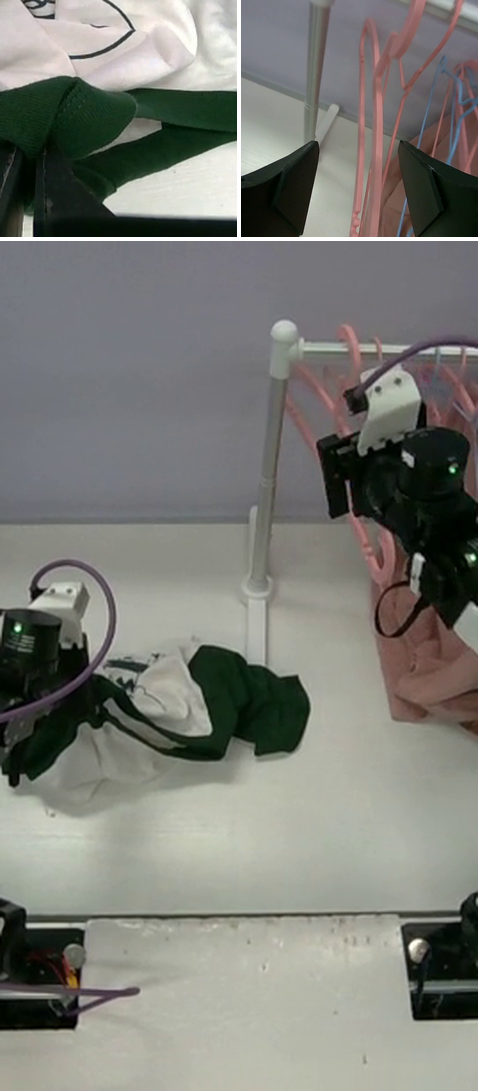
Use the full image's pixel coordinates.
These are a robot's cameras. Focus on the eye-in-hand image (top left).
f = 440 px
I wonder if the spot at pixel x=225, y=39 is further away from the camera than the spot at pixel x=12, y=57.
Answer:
Yes.
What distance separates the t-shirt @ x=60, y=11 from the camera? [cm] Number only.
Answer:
24.8
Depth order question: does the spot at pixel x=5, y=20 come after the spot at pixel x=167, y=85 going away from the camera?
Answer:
No.
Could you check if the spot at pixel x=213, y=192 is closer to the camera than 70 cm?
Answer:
Yes.
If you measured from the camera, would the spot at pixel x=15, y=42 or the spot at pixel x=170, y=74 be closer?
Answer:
spot at pixel x=15, y=42
